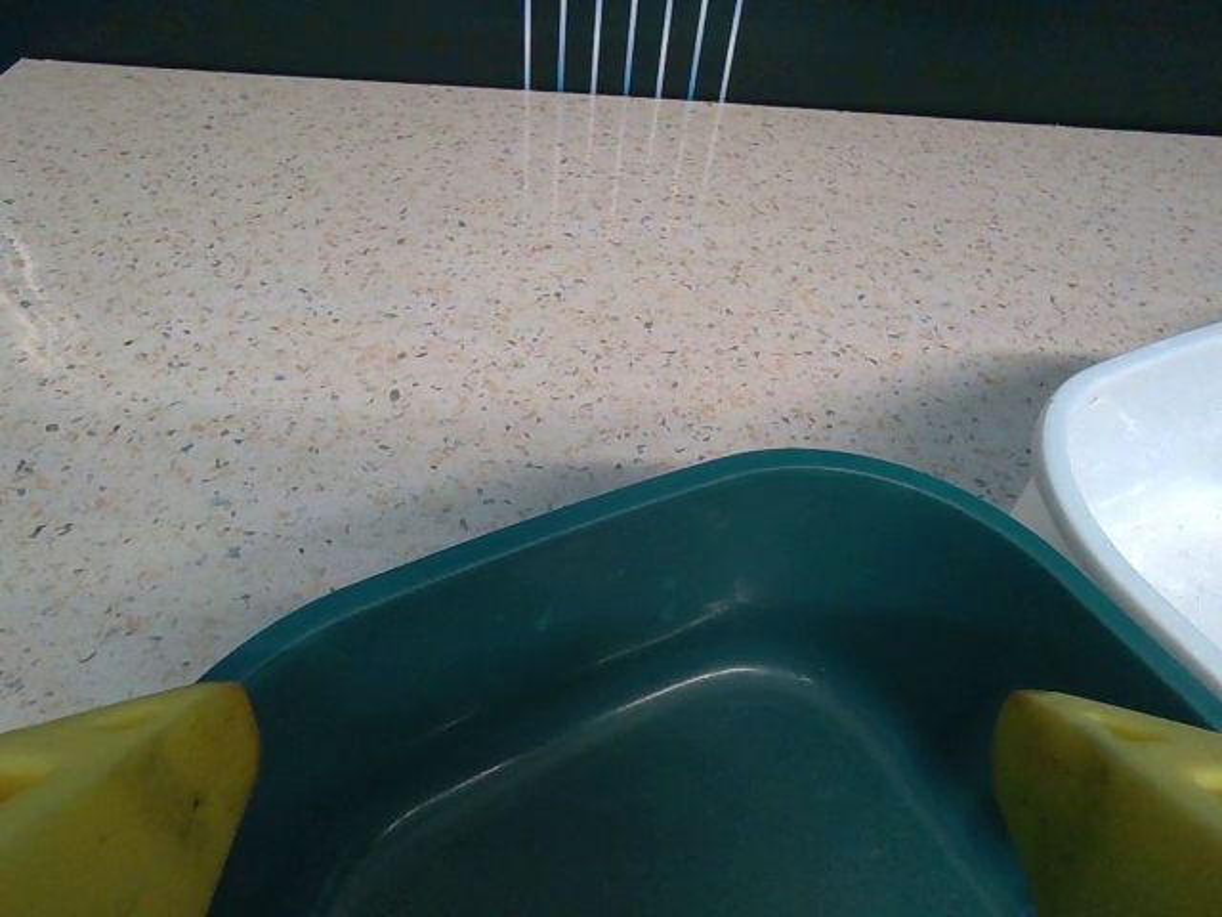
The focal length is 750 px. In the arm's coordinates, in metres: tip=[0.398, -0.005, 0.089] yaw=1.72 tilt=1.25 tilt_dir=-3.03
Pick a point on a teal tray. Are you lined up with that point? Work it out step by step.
Teal tray: pixel (707, 688)
Where the gripper would land if lowered straight down: (583, 889)
Gap right in the image: about 0.026 m
Gap up in the image: about 0.042 m
Image right, in the arm's axes = (cos(yaw), sin(yaw)) = (cos(1.72), sin(1.72)) = (-0.149, 0.989)
Image up, in the arm's axes = (-sin(yaw), cos(yaw)) = (-0.989, -0.149)
Move = gap right * image right + gap up * image up = 0.026 * (-0.149, 0.989) + 0.042 * (-0.989, -0.149) = (-0.045, 0.019) m
Goal = tip + move = (0.398, -0.005) + (-0.045, 0.019) = (0.353, 0.014) m
Length of the move = sqrt((-0.045)^2 + 0.019^2) = 0.049 m
Lined up (within 0.02 m)? 0.049 >= 0.02, so no
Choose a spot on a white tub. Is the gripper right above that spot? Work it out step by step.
White tub: pixel (1121, 491)
Where the gripper would land if lowered straight down: (583, 889)
Gap right in the image: about 0.153 m
Gap up in the image: about 0.104 m
Image right, in the arm's axes = (cos(yaw), sin(yaw)) = (cos(1.72), sin(1.72)) = (-0.149, 0.989)
Image up, in the arm's axes = (-sin(yaw), cos(yaw)) = (-0.989, -0.149)
Move = gap right * image right + gap up * image up = 0.153 * (-0.149, 0.989) + 0.104 * (-0.989, -0.149) = (-0.126, 0.136) m
Goal = tip + move = (0.398, -0.005) + (-0.126, 0.136) = (0.272, 0.131) m
Length of the move = sqrt((-0.126)^2 + 0.136^2) = 0.185 m
Lined up (within 0.02 m)? 0.185 >= 0.02, so no
